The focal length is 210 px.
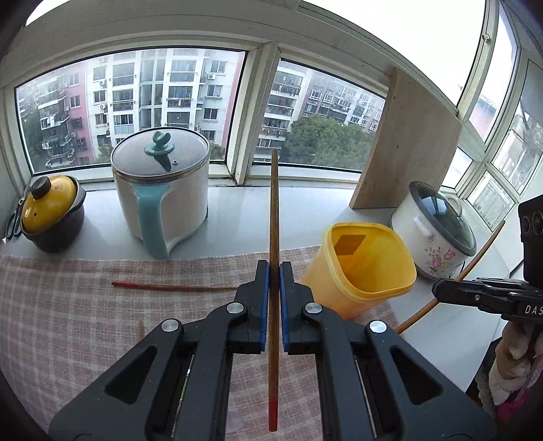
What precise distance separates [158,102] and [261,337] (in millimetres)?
476

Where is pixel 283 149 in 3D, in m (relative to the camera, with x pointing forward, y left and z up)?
(0.551, -0.032, 0.175)

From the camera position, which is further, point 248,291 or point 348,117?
point 348,117

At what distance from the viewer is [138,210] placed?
0.733 ft

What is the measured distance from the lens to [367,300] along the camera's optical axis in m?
0.20

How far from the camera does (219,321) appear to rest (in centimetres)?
7.0

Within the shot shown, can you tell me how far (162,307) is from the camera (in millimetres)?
257

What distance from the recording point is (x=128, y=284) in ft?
0.84

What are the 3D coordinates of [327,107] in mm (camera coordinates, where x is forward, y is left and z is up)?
(485, -146, 280)

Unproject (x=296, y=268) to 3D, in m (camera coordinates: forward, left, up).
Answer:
(0.373, -0.045, -0.100)

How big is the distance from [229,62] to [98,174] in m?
0.41

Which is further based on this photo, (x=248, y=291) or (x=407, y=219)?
(x=407, y=219)

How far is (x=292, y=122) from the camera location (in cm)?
49.5

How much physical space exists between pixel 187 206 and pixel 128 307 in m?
0.19

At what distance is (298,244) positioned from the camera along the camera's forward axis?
42.0 cm

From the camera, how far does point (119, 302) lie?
0.24 m

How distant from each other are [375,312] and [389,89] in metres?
0.50

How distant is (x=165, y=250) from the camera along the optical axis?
10.75 inches

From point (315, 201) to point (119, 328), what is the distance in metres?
0.51

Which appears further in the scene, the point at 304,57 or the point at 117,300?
the point at 304,57

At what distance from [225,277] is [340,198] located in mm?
410

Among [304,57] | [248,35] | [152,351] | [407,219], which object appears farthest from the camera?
[407,219]

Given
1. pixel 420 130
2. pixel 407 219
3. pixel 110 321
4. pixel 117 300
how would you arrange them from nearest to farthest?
1. pixel 110 321
2. pixel 117 300
3. pixel 407 219
4. pixel 420 130
